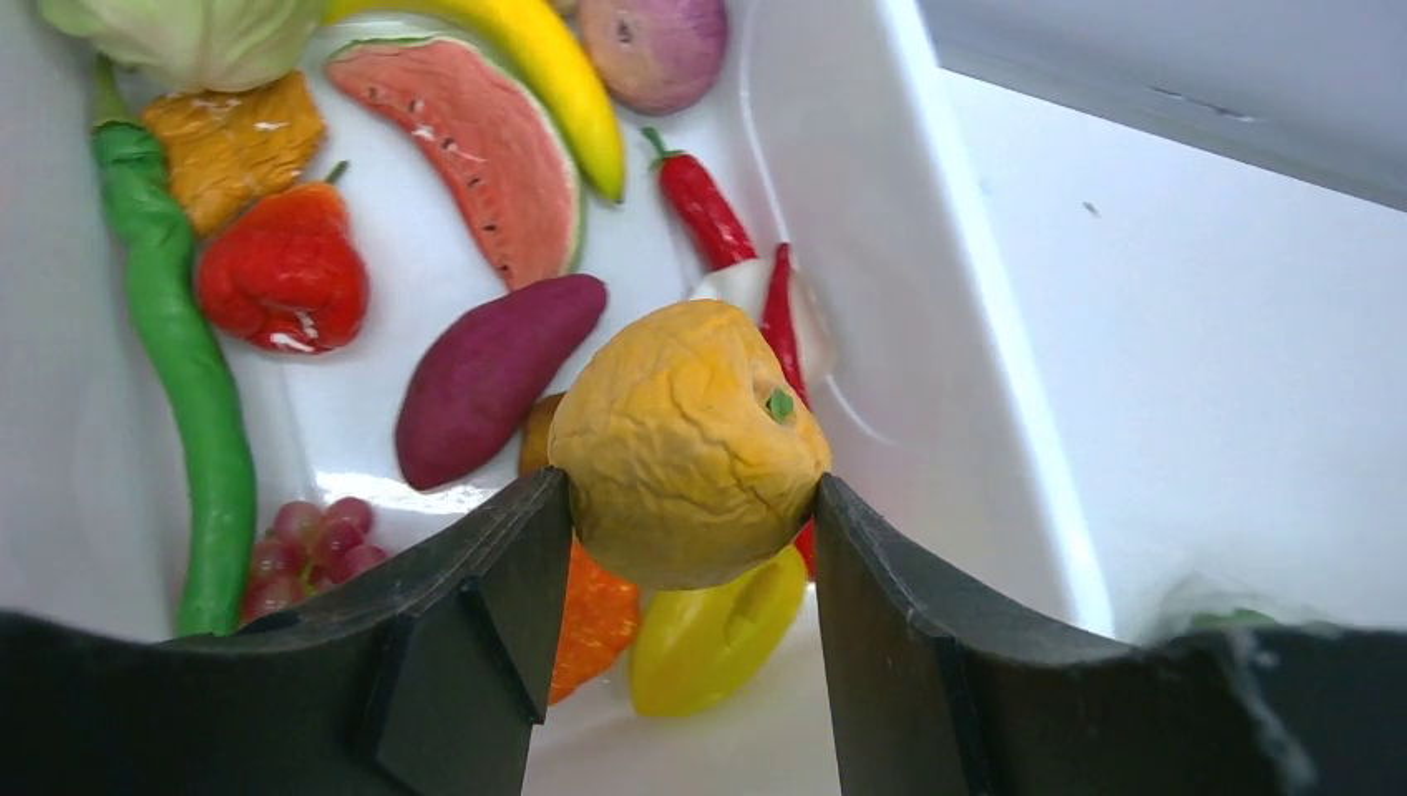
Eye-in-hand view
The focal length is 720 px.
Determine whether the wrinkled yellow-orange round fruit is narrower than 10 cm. yep
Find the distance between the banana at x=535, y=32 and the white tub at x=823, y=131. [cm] 14.4
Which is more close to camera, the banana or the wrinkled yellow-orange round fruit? wrinkled yellow-orange round fruit
